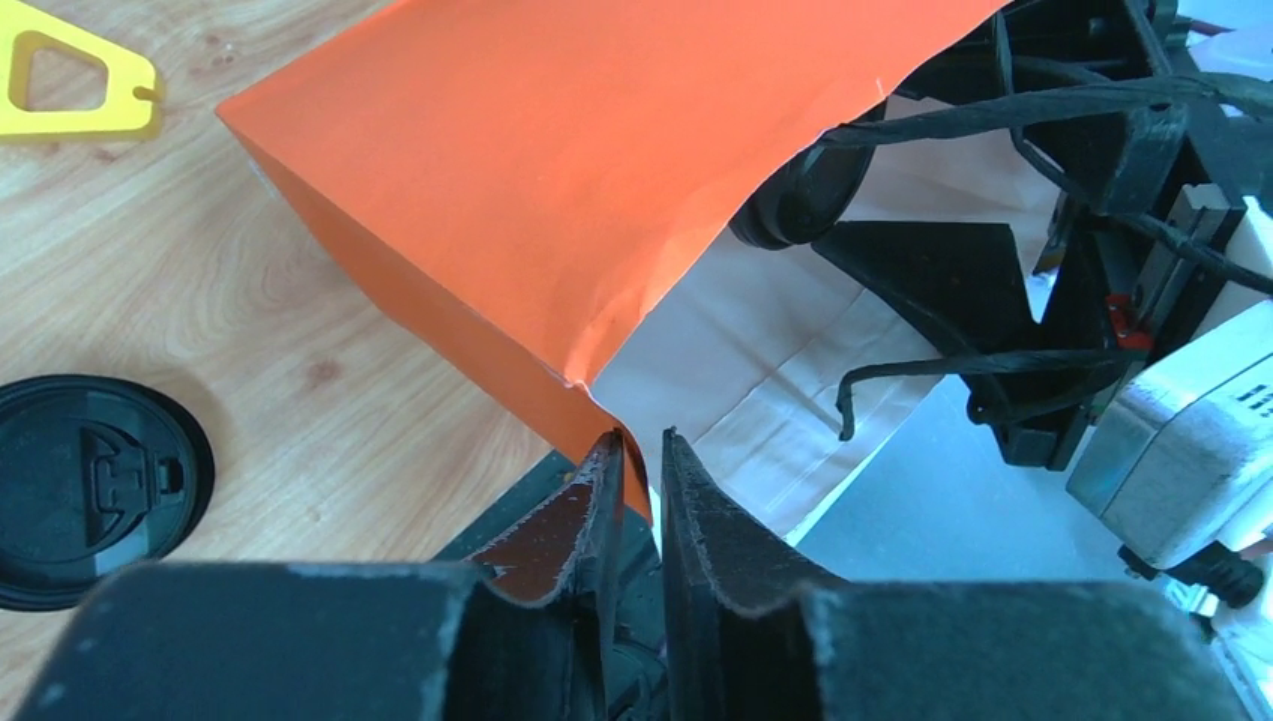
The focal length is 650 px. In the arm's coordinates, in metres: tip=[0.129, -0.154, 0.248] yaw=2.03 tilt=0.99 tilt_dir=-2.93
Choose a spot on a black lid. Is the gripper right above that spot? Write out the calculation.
Black lid: pixel (104, 443)
Where the gripper would land: (490, 417)
Gap right in the picture ≈ -0.167 m
Gap up in the picture ≈ -0.011 m
Picture right, in the arm's axes = (cos(yaw), sin(yaw)) = (cos(2.03), sin(2.03)) = (-0.443, 0.896)
Picture up, in the arm's axes = (-sin(yaw), cos(yaw)) = (-0.896, -0.443)
Move = gap right * picture right + gap up * picture up = -0.167 * (-0.443, 0.896) + (-0.011) * (-0.896, -0.443) = (0.084, -0.145) m
Goal = tip + move = (0.129, -0.154) + (0.084, -0.145) = (0.213, -0.299) m
Distance to move = sqrt(0.084^2 + (-0.145)^2) = 0.168 m
Lined up (within 0.02 m)? 0.168 >= 0.02, so no
